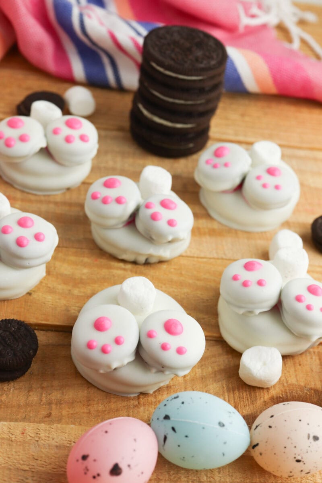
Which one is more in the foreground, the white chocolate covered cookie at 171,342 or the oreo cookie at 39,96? The white chocolate covered cookie.
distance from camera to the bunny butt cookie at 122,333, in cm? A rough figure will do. 41cm.
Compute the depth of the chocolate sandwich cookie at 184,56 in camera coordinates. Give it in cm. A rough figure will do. 51cm.
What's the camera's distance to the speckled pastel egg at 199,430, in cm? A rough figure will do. 39cm.
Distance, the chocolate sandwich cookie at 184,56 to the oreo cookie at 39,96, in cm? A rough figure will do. 9cm.
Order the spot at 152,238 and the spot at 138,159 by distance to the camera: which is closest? The spot at 152,238.
